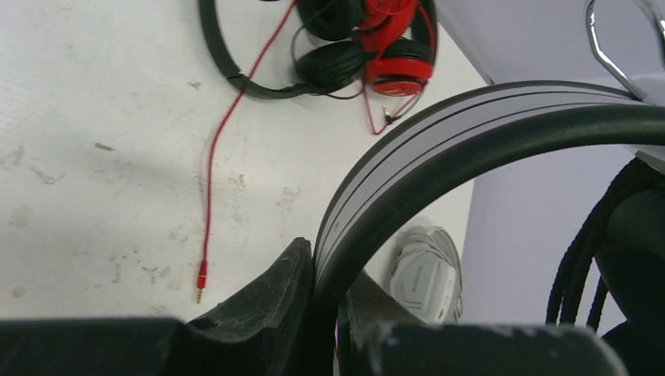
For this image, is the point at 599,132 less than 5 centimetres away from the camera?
no
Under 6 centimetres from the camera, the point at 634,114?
no
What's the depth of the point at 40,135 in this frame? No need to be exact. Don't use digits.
twenty-seven centimetres
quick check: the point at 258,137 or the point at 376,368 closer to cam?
the point at 376,368
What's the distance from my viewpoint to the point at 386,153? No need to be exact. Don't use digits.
eleven centimetres
